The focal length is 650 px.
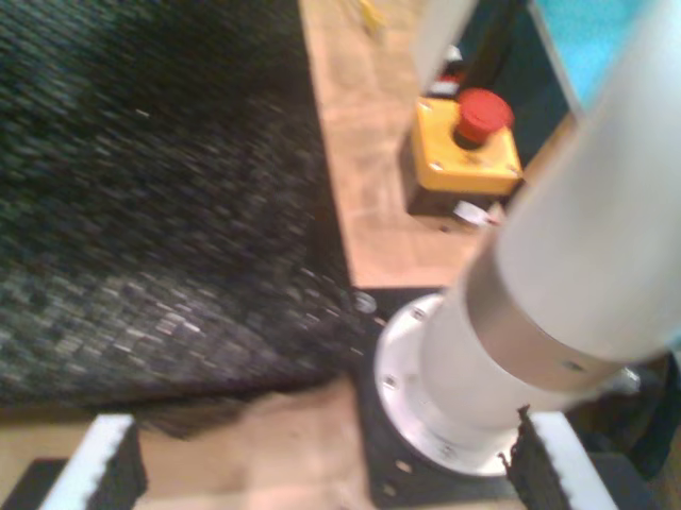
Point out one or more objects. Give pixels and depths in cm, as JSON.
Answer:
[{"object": "yellow emergency-stop box", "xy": [468, 154], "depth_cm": 46.2}]

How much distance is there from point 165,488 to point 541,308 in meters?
0.23

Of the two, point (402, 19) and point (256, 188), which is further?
point (402, 19)

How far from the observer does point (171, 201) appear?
34.7cm

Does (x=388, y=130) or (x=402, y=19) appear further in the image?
(x=402, y=19)

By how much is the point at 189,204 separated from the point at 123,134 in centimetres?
6.2

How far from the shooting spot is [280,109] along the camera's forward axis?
41.2 centimetres

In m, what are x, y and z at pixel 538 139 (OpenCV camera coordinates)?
(0.146, -0.089, 0.484)

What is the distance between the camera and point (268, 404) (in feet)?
1.30

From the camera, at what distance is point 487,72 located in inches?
20.04

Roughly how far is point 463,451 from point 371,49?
0.36 metres

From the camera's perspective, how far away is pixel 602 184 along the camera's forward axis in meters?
0.22

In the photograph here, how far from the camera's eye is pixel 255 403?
1.296 feet

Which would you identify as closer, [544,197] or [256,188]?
[544,197]

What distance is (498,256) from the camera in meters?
0.29

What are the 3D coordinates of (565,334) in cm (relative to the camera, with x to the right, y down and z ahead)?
(9.3, 3.1, 27.0)

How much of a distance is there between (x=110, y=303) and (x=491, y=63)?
34.2cm

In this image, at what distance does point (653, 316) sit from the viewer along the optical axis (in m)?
0.24
